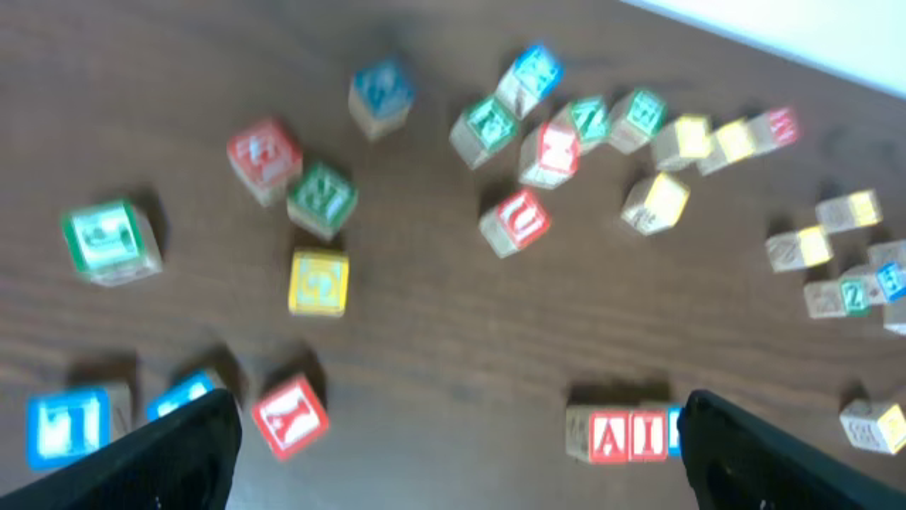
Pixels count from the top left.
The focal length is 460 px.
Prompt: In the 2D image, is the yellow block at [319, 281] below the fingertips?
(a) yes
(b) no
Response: b

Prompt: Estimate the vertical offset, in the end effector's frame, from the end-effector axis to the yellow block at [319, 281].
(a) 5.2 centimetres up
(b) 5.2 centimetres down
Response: b

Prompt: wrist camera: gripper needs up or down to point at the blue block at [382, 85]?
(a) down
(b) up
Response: b

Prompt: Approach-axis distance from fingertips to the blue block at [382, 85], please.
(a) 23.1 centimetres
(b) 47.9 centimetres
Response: a

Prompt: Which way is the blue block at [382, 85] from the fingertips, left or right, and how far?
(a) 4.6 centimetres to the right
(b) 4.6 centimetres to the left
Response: b

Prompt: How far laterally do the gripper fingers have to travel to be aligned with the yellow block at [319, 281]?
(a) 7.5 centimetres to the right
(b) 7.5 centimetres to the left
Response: b

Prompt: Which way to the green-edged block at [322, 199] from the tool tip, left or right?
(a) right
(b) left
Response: b

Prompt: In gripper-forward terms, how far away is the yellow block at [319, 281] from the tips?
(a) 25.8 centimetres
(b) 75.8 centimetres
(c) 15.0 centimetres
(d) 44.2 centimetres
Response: c

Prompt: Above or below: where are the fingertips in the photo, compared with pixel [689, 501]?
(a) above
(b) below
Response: a

